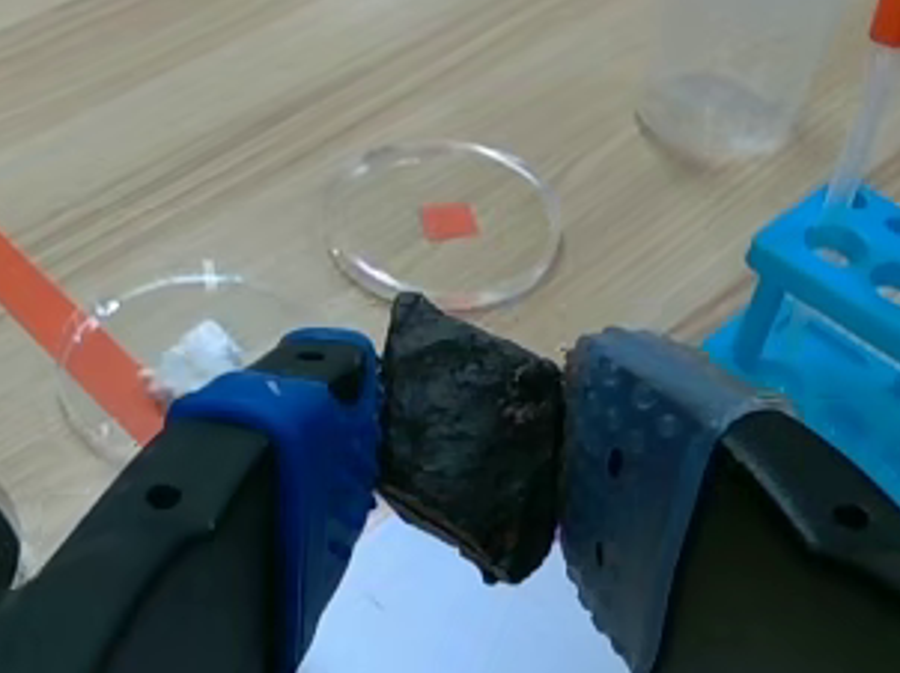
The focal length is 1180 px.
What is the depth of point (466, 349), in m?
0.140
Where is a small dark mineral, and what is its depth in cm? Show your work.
Position in the image: (469, 403)
Endpoints: (383, 437), (559, 442)
Apparent size = √((559 − 383)² + (442 − 437)²) = 176 px
Physical size ≈ 2.1 cm
Distance = focal length × physical size ÷ apparent size = 1180 × 2.1 ÷ 176 = 14.1 cm
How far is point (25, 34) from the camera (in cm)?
53.0
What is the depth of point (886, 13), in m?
0.287
